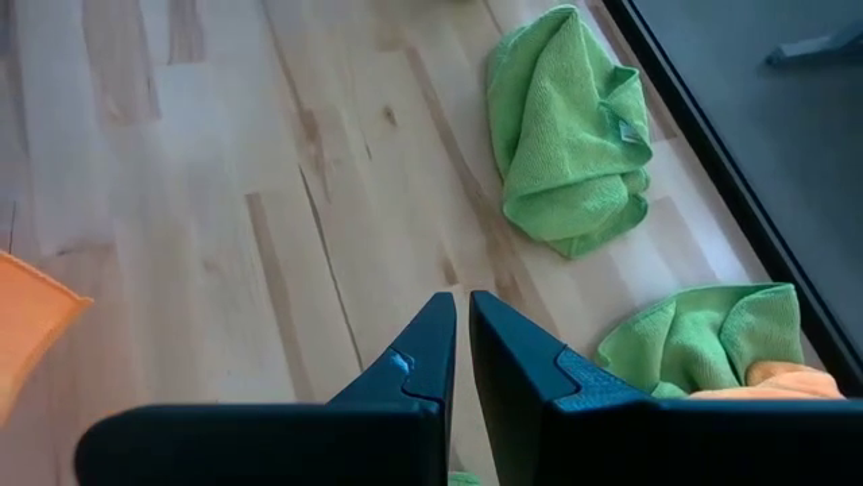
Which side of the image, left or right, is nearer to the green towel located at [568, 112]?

Right

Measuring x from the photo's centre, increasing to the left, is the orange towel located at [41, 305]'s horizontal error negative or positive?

Positive

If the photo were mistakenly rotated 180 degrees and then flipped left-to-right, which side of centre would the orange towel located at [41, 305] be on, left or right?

Left

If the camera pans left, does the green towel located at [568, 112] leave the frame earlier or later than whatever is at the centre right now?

Earlier

